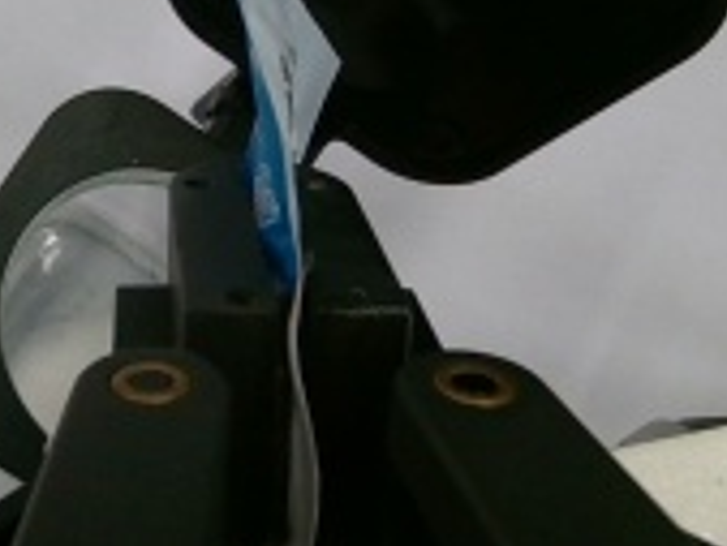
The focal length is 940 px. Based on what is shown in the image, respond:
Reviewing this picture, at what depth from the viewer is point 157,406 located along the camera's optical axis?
7.2 cm

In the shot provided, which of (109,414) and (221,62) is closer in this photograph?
(109,414)

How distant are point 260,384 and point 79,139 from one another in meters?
0.098

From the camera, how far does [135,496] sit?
6.2 centimetres

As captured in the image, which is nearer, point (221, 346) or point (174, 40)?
point (221, 346)

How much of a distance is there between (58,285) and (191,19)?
10.2 centimetres

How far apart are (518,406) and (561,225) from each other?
253 mm

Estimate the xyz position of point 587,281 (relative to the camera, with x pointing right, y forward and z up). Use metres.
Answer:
(0.070, 0.326, -0.002)

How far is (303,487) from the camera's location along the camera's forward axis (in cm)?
8.9

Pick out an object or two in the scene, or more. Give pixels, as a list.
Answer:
- packet [277,118]

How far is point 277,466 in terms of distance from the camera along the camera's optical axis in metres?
0.089

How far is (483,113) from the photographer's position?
0.551 ft

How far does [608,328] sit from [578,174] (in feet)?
0.170

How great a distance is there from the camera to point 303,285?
91mm

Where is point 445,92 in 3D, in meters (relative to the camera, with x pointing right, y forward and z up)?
(0.013, 0.166, 0.031)

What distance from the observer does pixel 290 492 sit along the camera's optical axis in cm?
9.0

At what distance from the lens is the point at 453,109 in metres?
0.169
